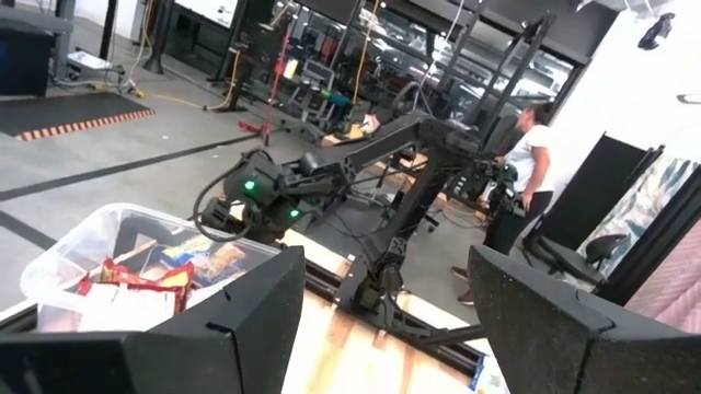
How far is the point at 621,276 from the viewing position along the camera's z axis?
0.604 meters

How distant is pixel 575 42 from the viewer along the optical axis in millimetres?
4090

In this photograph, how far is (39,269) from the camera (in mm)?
339

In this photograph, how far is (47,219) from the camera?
5.624 feet

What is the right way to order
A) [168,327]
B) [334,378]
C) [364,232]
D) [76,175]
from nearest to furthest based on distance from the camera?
1. [168,327]
2. [334,378]
3. [76,175]
4. [364,232]

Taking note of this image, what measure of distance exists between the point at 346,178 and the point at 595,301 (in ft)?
1.657

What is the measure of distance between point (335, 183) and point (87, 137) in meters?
2.790

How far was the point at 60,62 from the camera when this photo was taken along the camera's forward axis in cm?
297.3

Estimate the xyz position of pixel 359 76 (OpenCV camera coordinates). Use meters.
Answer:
(0.068, -1.447, 4.116)

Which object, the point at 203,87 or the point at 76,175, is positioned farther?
the point at 203,87

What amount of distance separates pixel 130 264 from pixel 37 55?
318.0cm

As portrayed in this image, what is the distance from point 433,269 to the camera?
292.0 cm

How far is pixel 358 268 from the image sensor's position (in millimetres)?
798

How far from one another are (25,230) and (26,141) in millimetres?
943

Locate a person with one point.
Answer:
[535,142]

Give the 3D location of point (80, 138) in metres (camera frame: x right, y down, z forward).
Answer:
(-1.951, -0.443, 2.501)

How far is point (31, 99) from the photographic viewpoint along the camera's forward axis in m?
2.688

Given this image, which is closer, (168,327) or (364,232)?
(168,327)
